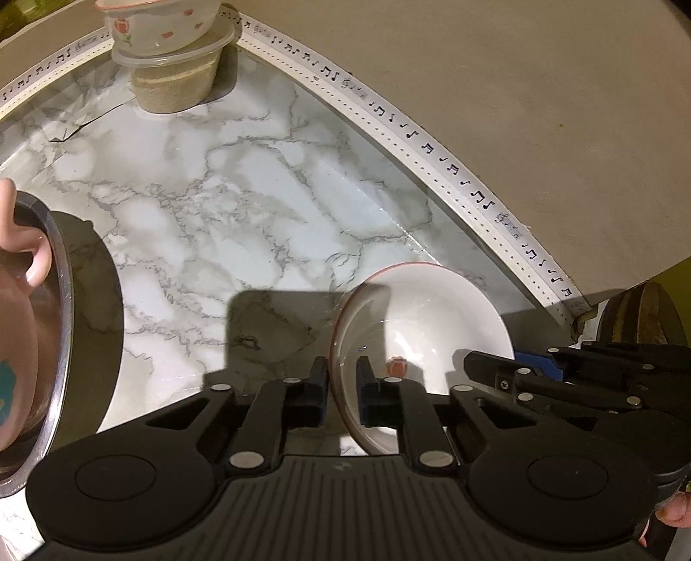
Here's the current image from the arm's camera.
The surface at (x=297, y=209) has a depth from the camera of 23.8 centimeters.
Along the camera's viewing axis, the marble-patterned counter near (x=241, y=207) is 22.5 centimeters out.
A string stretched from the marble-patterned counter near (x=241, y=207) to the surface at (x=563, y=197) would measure 22.3 centimeters.
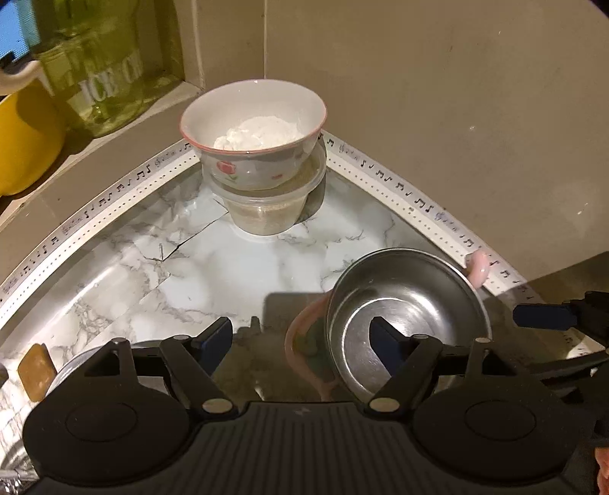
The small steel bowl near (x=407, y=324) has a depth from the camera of 19.2 centimeters.
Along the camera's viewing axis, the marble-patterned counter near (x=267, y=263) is 27.4 centimeters out.
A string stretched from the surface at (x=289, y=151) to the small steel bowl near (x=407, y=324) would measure 14.7 centimeters.
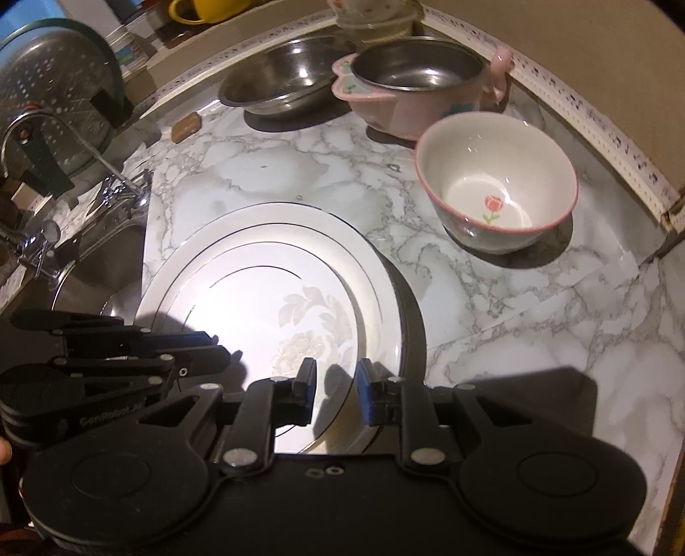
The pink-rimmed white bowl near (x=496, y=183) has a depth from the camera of 22.8 centimeters.
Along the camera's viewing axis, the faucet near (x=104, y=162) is 32.3 centimeters out.
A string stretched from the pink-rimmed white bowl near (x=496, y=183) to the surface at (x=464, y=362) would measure 14.8 centimeters.
